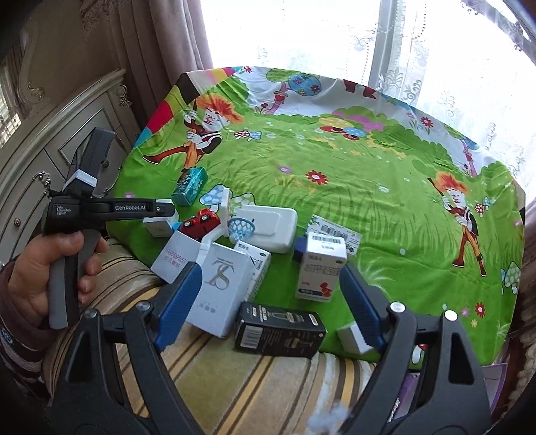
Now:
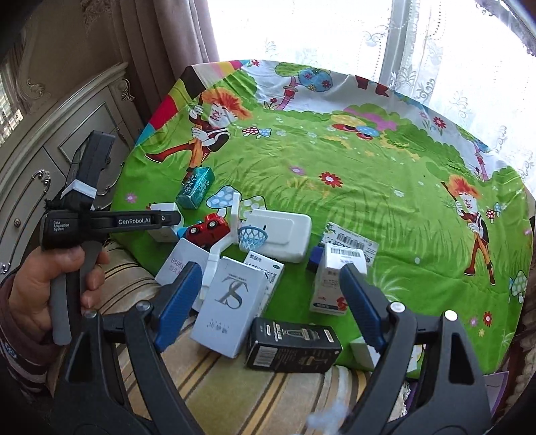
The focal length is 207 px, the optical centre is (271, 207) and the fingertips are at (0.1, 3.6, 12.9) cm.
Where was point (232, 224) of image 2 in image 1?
[222, 217]
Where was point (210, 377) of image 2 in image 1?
[200, 358]
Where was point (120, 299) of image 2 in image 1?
[117, 288]
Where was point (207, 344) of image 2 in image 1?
[198, 324]
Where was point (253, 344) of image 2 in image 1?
[239, 324]
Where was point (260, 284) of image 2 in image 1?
[246, 267]
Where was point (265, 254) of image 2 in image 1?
[252, 244]
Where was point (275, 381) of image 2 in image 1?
[262, 363]
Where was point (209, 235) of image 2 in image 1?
[202, 228]
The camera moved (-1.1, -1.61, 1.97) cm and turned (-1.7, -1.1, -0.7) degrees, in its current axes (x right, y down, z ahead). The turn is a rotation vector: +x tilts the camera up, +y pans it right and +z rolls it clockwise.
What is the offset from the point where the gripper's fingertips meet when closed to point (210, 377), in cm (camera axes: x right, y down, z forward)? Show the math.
In image 1: (200, 358)
Lens distortion: too large to triangulate
Depth ≈ 12.9 cm
Right of the camera ≈ -5.3 cm
Down from the camera ≈ 15.0 cm
Offset = (right, down, depth) - fingertips = (-5.3, 15.0, 12.9) - (0.1, 3.6, 12.9) = (-5.4, 11.4, 0.0) cm
Would the fingertips close on that exact spot? no
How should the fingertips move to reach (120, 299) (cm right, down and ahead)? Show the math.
In image 1: (117, 288)
Lens distortion: too large to triangulate
Depth ≈ 17.0 cm
Right of the camera ≈ -17.2 cm
Down from the camera ≈ 10.5 cm
Offset = (right, down, depth) - fingertips = (-17.2, 10.5, 17.0) - (0.1, 3.6, 12.9) = (-17.3, 6.9, 4.1) cm
Would the fingertips close on that exact spot? no
